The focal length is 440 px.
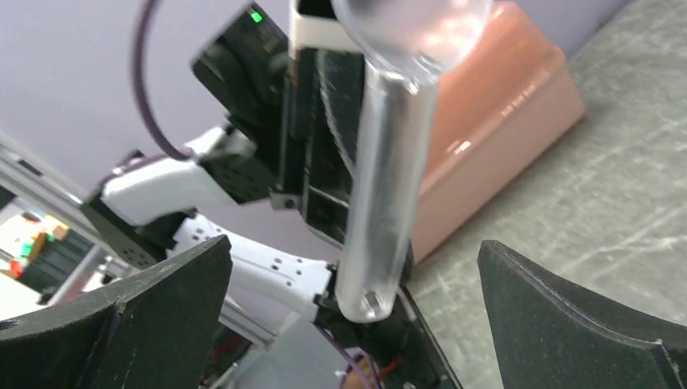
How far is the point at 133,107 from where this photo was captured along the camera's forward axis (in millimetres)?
756

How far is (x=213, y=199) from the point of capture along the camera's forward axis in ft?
1.380

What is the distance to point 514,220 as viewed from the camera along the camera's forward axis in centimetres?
60.2

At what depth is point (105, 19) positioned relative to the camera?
2.314 feet

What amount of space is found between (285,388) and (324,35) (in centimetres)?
66.3

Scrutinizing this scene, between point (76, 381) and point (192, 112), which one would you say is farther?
point (192, 112)

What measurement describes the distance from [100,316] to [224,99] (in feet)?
0.860

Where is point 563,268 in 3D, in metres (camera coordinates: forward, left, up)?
(0.493, -0.254, -0.086)

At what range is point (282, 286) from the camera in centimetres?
53.5

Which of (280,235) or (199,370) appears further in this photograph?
(280,235)

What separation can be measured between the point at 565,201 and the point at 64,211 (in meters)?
0.763

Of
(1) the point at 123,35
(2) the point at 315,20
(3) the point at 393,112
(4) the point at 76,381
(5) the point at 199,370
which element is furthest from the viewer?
(1) the point at 123,35

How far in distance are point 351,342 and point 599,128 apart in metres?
0.451

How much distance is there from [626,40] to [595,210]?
356mm

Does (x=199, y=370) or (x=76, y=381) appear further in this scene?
(x=199, y=370)

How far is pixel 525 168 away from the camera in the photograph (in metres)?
0.652

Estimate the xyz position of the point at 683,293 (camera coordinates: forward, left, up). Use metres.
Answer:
(0.379, -0.309, -0.090)

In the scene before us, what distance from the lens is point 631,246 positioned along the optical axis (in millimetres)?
446

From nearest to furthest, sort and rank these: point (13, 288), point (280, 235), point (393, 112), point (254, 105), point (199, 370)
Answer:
point (199, 370)
point (393, 112)
point (254, 105)
point (280, 235)
point (13, 288)

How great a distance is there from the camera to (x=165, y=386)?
0.105 m

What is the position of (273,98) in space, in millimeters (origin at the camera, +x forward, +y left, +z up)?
(311, 48, 67)

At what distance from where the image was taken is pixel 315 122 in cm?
24.4

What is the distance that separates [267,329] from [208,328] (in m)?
0.801
